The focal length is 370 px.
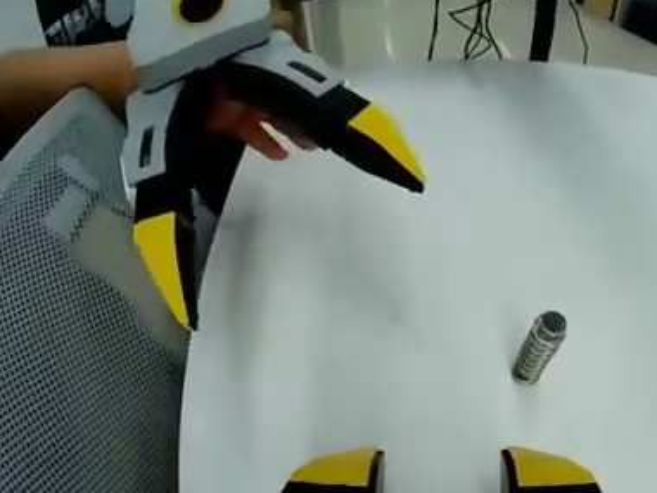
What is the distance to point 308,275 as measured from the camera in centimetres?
24.7

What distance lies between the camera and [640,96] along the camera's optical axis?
0.348 m

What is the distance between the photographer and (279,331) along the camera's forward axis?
223 millimetres

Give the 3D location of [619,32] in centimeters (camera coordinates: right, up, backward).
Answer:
(332.6, 296.4, -296.7)

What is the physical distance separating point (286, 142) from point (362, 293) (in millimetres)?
210

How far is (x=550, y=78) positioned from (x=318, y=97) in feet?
1.305

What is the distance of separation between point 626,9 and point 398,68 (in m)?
5.100

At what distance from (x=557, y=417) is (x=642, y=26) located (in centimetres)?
532.6

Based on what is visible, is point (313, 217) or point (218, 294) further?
point (313, 217)

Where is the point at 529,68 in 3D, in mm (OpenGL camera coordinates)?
(261, 264, -418)

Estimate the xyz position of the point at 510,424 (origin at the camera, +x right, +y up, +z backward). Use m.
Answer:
(0.088, -0.089, -0.151)

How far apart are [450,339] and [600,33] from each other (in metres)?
4.664

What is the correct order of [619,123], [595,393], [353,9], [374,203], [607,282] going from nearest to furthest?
[595,393], [607,282], [374,203], [619,123], [353,9]

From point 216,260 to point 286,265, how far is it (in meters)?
0.062

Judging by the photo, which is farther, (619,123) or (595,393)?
(619,123)

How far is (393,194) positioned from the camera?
0.924 ft

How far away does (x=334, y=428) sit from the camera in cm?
17.4

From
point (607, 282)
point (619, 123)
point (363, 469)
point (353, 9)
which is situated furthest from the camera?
point (353, 9)

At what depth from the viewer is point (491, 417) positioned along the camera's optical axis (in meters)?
0.156

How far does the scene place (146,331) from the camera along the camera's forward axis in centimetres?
25.1

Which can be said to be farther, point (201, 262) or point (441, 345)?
point (201, 262)

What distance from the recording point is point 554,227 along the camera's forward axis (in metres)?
0.226

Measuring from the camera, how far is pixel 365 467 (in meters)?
0.088
